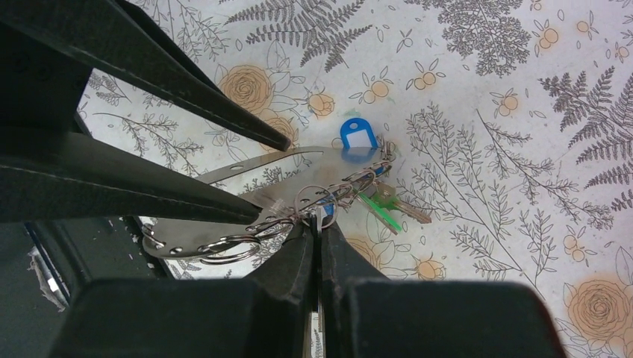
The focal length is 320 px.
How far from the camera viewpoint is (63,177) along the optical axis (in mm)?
75

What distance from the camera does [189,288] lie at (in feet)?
0.112

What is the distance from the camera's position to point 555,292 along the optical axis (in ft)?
0.716

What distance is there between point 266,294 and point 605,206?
0.905ft

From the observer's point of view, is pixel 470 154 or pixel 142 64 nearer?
pixel 142 64

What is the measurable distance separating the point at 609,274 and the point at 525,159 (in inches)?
3.74

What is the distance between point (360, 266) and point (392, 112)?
0.168m

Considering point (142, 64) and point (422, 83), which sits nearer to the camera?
point (142, 64)

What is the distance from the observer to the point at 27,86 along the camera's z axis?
0.320 ft

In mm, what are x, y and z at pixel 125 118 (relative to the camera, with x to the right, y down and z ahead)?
(-144, -48, 238)

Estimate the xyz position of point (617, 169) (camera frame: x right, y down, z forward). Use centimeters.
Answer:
(21.0, -0.9, 22.5)

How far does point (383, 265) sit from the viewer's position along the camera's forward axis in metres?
0.223

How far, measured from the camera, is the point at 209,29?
9.55 inches

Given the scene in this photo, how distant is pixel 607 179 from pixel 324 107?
0.206 m

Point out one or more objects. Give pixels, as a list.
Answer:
- keyring (302, 195)

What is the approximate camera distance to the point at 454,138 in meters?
0.230

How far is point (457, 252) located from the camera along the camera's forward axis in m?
0.223

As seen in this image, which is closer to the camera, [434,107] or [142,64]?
[142,64]
